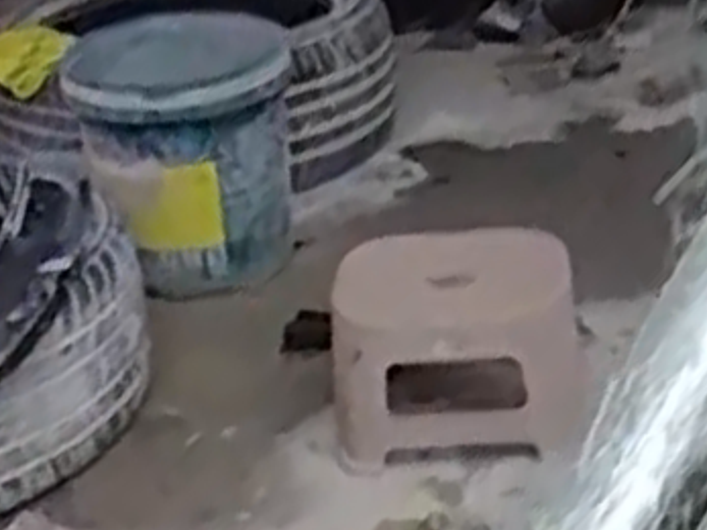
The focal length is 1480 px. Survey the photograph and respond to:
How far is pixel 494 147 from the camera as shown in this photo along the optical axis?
8.221 ft

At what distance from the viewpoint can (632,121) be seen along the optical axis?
7.975ft

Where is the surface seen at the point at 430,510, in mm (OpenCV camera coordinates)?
(79, 251, 1509)

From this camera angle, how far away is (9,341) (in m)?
1.50

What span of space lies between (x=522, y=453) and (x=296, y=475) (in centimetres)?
24.6

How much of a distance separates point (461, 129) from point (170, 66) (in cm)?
79.5

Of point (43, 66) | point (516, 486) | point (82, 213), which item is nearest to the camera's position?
point (516, 486)

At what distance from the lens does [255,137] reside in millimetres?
2027

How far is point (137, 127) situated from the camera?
6.293 feet

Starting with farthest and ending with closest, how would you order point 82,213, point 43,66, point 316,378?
point 43,66 > point 316,378 > point 82,213

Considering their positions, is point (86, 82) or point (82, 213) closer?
point (82, 213)

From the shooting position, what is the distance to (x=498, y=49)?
2820mm

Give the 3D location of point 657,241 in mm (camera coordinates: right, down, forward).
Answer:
(432, -33, 2088)

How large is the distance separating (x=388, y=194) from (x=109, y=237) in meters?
0.72

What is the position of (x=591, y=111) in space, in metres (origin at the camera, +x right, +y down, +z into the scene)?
(0.408, -0.264, 2.520)

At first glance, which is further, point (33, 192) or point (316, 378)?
point (316, 378)

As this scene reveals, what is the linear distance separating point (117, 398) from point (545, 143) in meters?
1.03

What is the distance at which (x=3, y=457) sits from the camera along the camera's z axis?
1.55 m

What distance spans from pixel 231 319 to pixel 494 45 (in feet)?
3.64

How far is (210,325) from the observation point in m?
1.92

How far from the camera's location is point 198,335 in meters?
1.89

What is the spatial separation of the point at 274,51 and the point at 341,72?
30.1cm
